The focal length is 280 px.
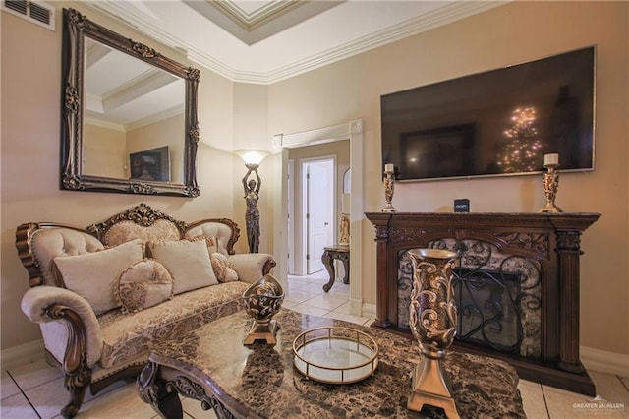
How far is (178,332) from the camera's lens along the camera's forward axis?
1886 millimetres

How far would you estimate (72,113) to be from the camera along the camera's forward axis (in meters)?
2.28

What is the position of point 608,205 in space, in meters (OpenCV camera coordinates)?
(2.14, -0.03, 2.01)

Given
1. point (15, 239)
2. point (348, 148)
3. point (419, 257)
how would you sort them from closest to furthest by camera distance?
1. point (419, 257)
2. point (15, 239)
3. point (348, 148)

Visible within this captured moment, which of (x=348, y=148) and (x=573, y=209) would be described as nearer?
(x=573, y=209)

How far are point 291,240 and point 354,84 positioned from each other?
114 inches

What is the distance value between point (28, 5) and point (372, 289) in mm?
3832

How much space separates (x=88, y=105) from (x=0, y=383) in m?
2.12

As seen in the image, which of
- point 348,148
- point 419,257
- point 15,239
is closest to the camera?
point 419,257

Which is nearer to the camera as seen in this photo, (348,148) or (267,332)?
(267,332)

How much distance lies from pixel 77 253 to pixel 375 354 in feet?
7.37

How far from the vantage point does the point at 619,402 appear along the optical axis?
5.46ft

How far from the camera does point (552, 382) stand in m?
1.81

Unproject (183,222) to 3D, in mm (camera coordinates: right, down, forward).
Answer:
(-1399, 141, 2951)

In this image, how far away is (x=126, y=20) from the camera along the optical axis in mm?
2635

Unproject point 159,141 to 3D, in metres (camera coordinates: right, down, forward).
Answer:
(-1.64, -0.72, 2.93)

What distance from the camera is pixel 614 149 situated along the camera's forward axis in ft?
6.52

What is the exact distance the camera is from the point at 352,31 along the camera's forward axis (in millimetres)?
2914

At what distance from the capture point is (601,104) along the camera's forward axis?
2016mm

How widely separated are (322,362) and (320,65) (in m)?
3.28

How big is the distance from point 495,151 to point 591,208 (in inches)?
29.9

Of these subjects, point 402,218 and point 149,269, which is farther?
point 402,218

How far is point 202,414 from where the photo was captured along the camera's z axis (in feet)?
5.17
